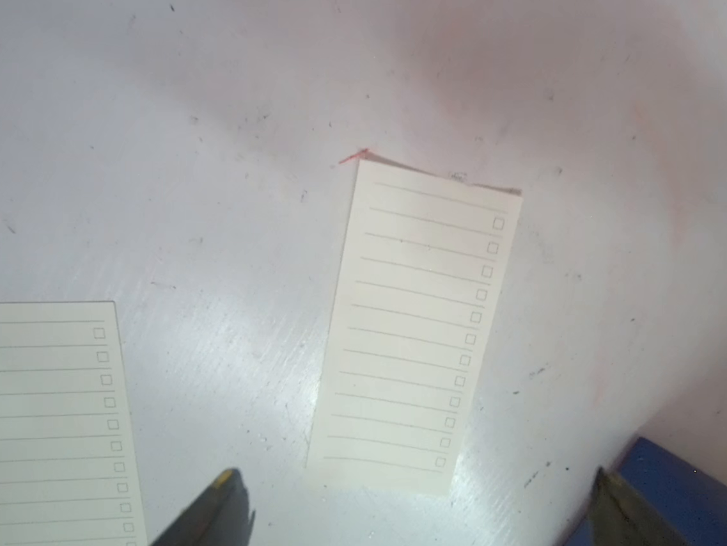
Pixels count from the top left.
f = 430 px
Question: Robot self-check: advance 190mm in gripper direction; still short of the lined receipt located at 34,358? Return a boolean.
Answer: False

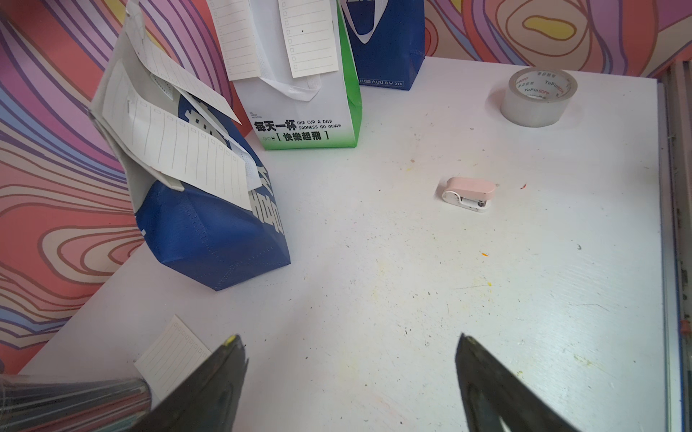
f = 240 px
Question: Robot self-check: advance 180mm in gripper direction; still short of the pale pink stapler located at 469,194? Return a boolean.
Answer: True

